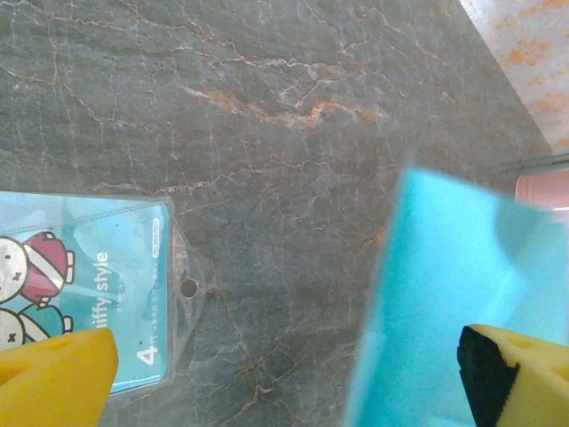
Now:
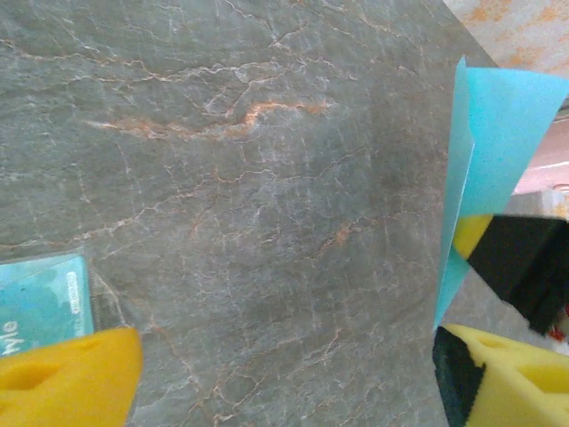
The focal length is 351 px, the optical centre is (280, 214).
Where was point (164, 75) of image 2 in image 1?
[249, 59]
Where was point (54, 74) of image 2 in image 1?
[164, 40]
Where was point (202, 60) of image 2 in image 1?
[281, 52]
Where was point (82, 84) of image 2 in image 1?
[184, 54]
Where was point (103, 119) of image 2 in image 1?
[197, 88]
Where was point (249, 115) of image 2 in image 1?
[314, 109]
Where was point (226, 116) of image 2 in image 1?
[295, 106]
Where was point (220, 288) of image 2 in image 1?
[274, 264]
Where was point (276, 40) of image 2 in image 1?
[343, 47]
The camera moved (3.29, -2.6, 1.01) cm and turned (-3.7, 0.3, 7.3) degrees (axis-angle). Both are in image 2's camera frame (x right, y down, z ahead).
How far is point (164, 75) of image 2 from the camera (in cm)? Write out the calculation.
Same point in image 1: (249, 59)
Lens distortion: small
Without the rotation = (249, 59) rotated by (3.7, -0.3, -7.3) degrees = (225, 37)
Shift in x = 225 − 164 = 61 px
Pixels from centre = 225 − 280 = -55 px
Depth = (focal length × move right − pixels from centre × move ahead) / shift = (351 × 3.29 − (-55) × 1.01) / 61 = (1154.79 − (-55.55)) / 61 = 1210.34 / 61 = 19.8 cm
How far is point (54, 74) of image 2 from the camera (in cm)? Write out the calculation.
Same point in image 1: (164, 40)
Lens distortion: small
Without the rotation = (164, 40) rotated by (3.7, -0.3, -7.3) degrees = (135, 28)
Shift in x = 135 − 54 = 81 px
Pixels from centre = 135 − 280 = -145 px
Depth = (focal length × move right − pixels from centre × move ahead) / shift = (351 × 3.29 − (-145) × 1.01) / 81 = (1154.79 − (-146.45)) / 81 = 1301.24 / 81 = 16.1 cm
